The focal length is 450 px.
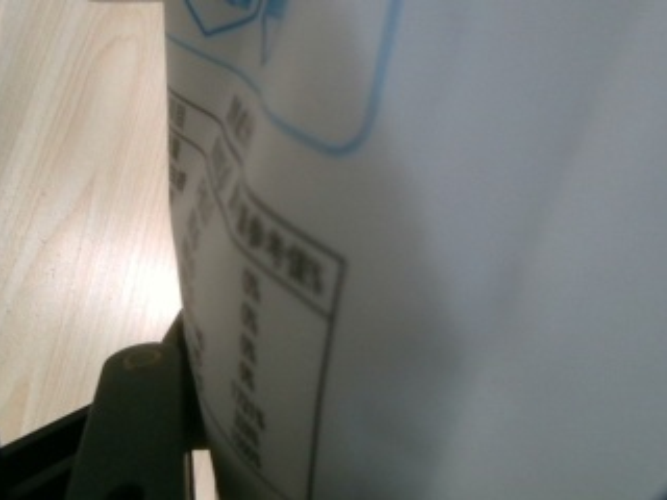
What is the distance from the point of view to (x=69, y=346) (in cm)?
19.4

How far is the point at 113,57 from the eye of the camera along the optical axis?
0.192 m

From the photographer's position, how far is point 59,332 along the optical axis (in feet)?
0.608

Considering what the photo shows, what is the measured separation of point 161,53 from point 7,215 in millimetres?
120

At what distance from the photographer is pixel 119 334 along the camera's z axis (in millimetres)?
231

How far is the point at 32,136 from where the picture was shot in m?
0.156

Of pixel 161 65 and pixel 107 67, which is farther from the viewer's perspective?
pixel 161 65

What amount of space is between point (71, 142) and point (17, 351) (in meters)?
0.083

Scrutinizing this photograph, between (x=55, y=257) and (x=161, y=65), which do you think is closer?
(x=55, y=257)

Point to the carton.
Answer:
[497,228]

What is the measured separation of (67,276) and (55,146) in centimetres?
5.4

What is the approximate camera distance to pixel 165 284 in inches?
10.65

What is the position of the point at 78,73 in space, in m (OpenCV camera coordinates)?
(-0.101, -0.069, 0.173)

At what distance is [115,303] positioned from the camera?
0.729 feet

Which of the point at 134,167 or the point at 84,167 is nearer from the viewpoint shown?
the point at 84,167

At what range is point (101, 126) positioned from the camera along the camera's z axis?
0.191 meters

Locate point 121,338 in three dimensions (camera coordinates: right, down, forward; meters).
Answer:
(-0.112, 0.047, 0.233)

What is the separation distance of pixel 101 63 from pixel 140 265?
0.338 ft
